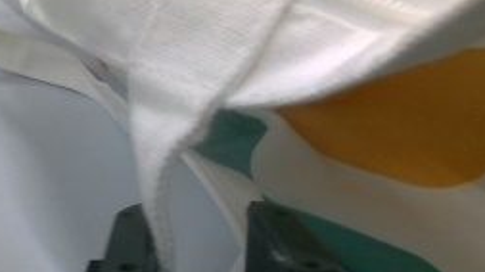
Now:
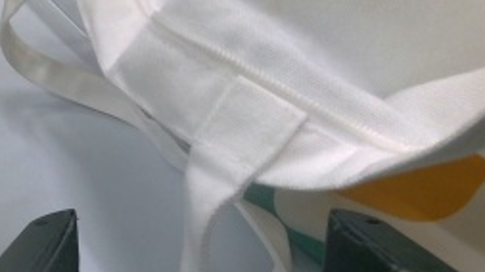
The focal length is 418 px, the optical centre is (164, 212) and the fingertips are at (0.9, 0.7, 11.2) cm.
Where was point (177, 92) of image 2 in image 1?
out of view
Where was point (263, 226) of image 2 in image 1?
[225, 195]
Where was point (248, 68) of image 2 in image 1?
out of view
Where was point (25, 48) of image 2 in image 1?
out of view
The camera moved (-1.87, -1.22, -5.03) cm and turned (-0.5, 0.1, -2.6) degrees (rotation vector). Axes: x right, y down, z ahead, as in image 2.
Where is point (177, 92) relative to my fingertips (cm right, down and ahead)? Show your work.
Match in image 1: out of view, so can't triangulate
Depth by eye ≈ 13.0 cm
Right of the camera = (x - centre x) * depth / focal length = (177 - 164) * 13.0 / 418 = 0.4 cm
Down from the camera = (y - centre y) * depth / focal length = (92 - 212) * 13.0 / 418 = -3.7 cm
From the fingertips = (right, down, depth) - fingertips = (0.4, -3.7, 13.0) - (0.9, 0.7, 11.2) = (-0.5, -4.4, 1.8) cm
Would closing now pinch that exact spot? no
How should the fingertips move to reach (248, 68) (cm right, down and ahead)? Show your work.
Match in image 1: out of view, so can't triangulate
Depth by eye ≈ 10.7 cm
Right of the camera = (x - centre x) * depth / focal length = (248 - 164) * 10.7 / 418 = 2.2 cm
Down from the camera = (y - centre y) * depth / focal length = (68 - 212) * 10.7 / 418 = -3.7 cm
From the fingertips = (right, down, depth) - fingertips = (2.2, -3.7, 10.7) - (0.9, 0.7, 11.2) = (1.3, -4.4, -0.5) cm
Would closing now pinch that exact spot? no
